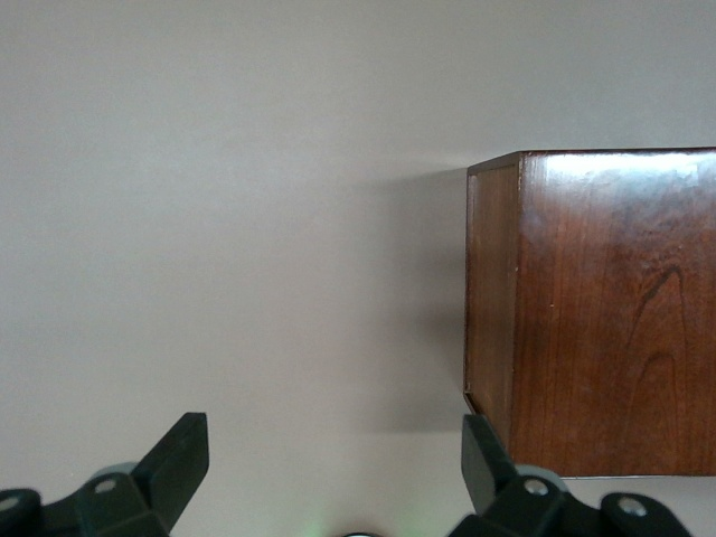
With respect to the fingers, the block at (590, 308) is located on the right.
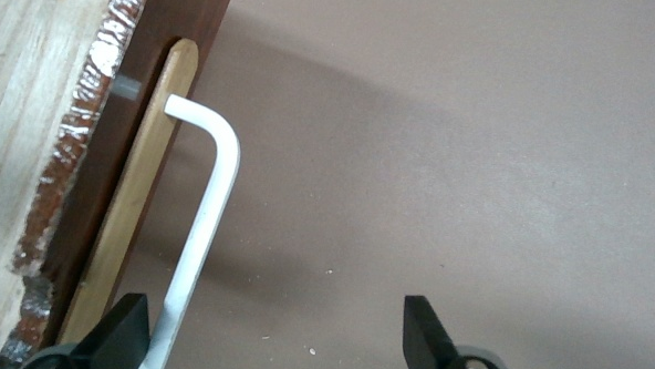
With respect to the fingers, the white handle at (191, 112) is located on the left.
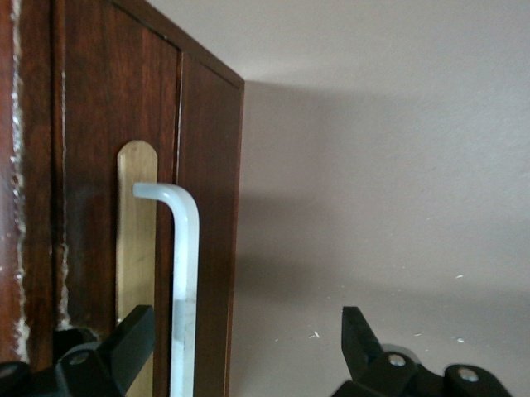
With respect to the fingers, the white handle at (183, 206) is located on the left.
